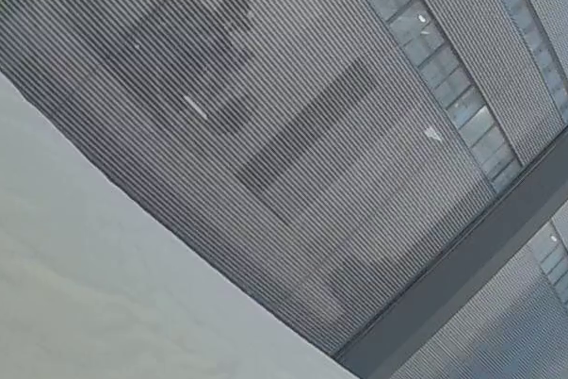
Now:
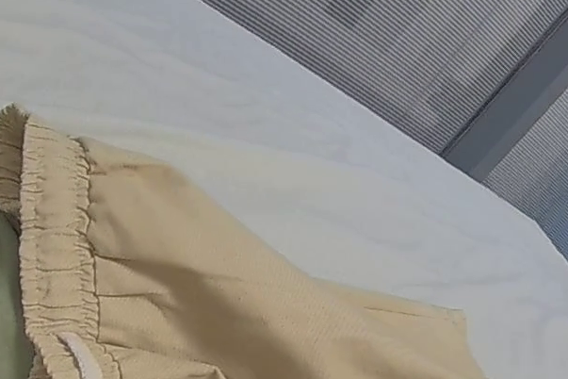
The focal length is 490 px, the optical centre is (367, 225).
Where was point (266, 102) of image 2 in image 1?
[146, 318]
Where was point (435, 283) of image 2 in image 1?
out of view
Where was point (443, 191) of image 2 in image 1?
out of view
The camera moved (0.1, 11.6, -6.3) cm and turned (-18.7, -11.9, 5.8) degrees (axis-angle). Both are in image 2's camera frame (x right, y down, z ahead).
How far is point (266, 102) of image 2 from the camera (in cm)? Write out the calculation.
Match in image 1: (146, 318)
Lens distortion: too large to triangulate
Estimated depth ≈ 67.9 cm
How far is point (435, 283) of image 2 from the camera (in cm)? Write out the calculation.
Match in image 1: out of view, so can't triangulate
Estimated depth ≈ 58.7 cm
